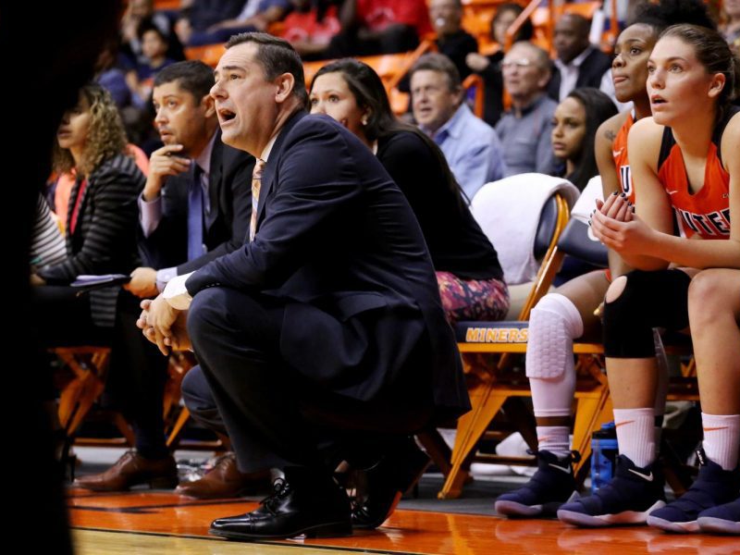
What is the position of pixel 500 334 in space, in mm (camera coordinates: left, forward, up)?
(-431, 8209, -187)

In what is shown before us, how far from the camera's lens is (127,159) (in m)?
10.1

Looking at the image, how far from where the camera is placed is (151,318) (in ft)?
20.9

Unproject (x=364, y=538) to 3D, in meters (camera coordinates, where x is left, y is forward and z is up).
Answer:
(0.01, 6.19, -0.65)

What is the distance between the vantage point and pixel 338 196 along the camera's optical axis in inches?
247

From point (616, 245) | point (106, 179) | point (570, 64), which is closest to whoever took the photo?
point (616, 245)

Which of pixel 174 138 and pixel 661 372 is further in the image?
pixel 174 138

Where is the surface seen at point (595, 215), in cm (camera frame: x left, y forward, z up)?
(-58, 645, 16)

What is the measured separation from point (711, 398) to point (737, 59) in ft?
3.93

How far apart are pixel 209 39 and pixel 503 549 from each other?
1728cm

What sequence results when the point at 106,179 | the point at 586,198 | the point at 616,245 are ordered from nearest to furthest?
1. the point at 616,245
2. the point at 586,198
3. the point at 106,179

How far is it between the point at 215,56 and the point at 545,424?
15303 mm

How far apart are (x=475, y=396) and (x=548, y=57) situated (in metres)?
5.87

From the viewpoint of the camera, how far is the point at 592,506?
656cm

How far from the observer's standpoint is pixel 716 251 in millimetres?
6457

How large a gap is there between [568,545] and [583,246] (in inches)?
103

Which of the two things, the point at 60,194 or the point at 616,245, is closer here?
the point at 616,245

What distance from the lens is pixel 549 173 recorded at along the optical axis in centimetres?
1213

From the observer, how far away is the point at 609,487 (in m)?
6.63

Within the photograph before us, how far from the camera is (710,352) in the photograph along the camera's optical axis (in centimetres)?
633

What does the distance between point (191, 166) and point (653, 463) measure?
3206 millimetres

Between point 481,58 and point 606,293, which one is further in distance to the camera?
point 481,58

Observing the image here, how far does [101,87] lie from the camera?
10544 millimetres
